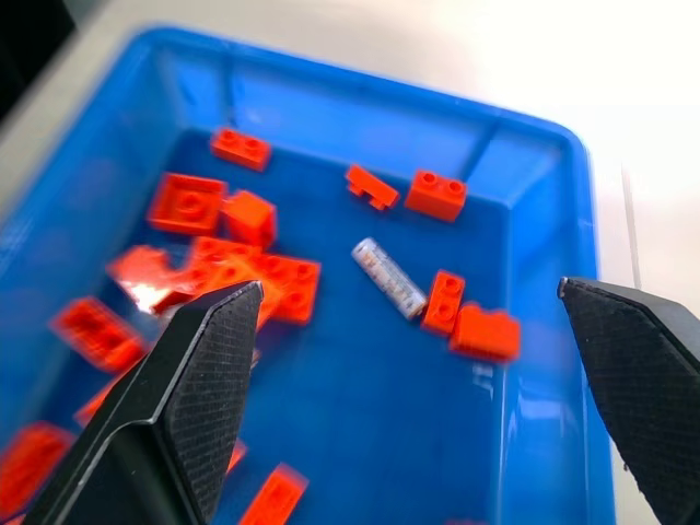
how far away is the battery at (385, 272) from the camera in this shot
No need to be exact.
9 in

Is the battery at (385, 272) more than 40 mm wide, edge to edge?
No

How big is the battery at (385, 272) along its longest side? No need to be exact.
2 in

